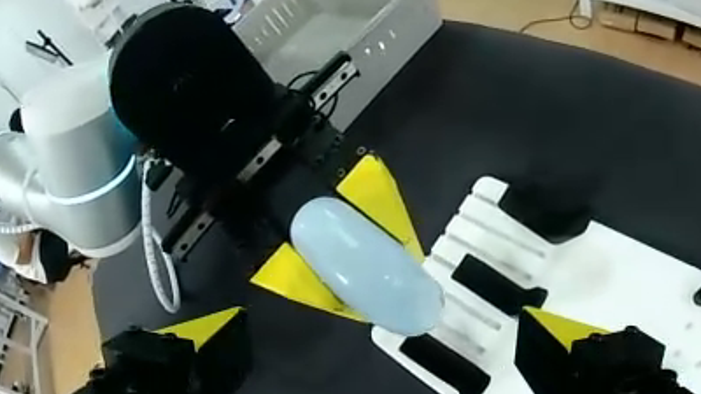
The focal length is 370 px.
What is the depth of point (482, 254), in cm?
26.2
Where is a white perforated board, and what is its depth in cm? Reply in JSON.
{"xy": [610, 282], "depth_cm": 21.1}
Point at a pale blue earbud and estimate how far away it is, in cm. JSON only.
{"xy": [353, 256], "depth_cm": 10.2}
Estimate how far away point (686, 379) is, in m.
0.153
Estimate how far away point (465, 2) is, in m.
1.826
